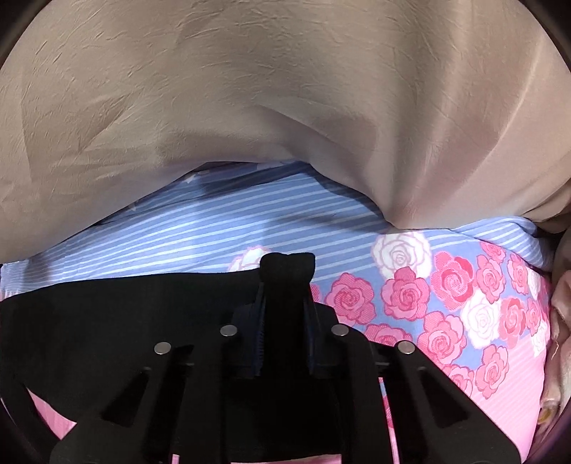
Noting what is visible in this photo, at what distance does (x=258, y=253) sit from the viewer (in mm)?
130

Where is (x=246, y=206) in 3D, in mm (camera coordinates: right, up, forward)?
(-25, 18, 144)

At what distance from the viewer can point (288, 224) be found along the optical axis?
135 millimetres

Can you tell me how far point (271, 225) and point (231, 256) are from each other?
3.1cm

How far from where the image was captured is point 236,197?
0.15 meters

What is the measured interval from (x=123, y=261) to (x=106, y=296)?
0.03m

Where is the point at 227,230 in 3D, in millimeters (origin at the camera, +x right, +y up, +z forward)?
(-36, 2, 137)

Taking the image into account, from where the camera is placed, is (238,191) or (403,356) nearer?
(403,356)

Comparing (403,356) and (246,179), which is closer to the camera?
(403,356)

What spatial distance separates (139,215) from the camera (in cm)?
15.2

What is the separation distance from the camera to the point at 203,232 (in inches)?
5.40

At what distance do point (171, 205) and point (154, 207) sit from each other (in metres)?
0.02

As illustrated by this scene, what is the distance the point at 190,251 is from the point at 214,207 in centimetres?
3.3

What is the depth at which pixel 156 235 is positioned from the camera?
14.1 cm

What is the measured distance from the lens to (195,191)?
0.15 metres

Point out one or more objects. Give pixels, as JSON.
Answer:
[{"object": "sheet", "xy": [446, 286]}, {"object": "beige curtain", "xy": [286, 89]}, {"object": "black pants", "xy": [137, 315]}]

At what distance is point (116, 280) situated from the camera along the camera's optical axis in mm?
131
